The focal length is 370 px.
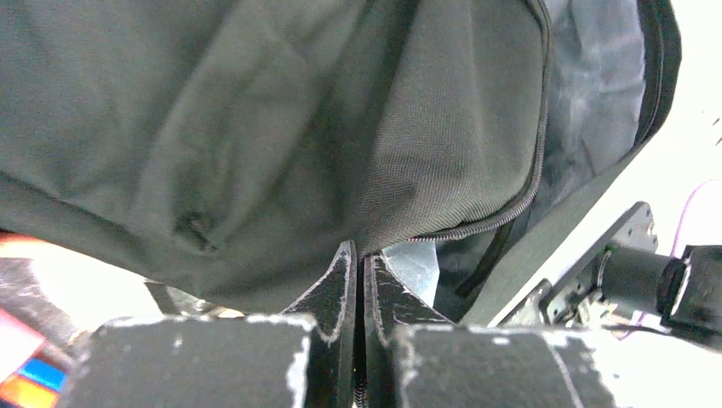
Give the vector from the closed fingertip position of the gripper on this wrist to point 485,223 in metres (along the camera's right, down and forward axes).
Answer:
(0.054, -0.010, 0.011)

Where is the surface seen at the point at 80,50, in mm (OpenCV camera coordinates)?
(-120, -65, 153)

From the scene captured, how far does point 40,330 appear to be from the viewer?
18.4cm

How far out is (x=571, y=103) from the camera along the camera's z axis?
0.242 m

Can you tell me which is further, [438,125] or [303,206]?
[303,206]

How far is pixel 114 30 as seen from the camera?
0.155 metres

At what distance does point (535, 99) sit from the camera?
0.190 meters

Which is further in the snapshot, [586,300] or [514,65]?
[586,300]

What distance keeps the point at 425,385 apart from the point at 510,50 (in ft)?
0.669

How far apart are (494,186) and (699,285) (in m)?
0.270

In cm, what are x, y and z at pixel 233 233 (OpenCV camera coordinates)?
(-6.8, 1.5, 18.8)

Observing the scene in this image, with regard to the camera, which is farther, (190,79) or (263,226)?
(263,226)

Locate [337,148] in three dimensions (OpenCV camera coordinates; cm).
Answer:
(-1.6, -3.0, 19.7)

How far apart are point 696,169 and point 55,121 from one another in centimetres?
65.8

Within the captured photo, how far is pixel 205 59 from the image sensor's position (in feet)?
0.521

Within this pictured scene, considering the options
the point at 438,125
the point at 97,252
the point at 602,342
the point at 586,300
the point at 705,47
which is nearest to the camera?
the point at 602,342

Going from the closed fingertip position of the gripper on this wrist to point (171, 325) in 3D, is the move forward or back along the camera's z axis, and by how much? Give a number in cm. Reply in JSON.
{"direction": "back", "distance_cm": 11.6}

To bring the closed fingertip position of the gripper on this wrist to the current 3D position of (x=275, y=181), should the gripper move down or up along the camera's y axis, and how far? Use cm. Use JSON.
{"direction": "up", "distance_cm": 3.1}

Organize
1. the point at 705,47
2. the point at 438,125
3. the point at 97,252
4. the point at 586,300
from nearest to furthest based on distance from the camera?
the point at 438,125 → the point at 97,252 → the point at 586,300 → the point at 705,47

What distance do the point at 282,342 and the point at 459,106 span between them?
143mm

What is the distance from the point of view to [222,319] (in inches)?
1.33

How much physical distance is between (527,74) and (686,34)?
16.32 inches

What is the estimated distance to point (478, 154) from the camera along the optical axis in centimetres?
15.4

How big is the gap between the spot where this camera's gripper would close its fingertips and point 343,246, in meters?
0.015

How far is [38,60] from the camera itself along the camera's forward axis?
14.9 cm

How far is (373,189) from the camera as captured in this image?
147 millimetres

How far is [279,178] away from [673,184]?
0.505 meters
